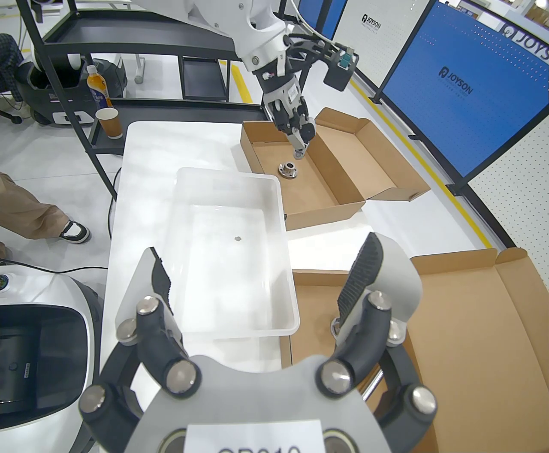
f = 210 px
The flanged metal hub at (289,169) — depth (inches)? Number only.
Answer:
21.7
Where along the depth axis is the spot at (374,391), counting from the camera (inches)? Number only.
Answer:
12.9
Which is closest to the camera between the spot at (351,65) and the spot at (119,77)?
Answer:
spot at (351,65)
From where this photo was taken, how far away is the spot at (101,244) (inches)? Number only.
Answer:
40.8
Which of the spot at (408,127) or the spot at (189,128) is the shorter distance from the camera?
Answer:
spot at (189,128)
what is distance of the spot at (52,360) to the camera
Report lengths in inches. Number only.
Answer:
19.4
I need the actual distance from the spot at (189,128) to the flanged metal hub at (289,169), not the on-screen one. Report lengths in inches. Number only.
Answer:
12.1
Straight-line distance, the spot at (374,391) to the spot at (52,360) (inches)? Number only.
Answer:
29.9
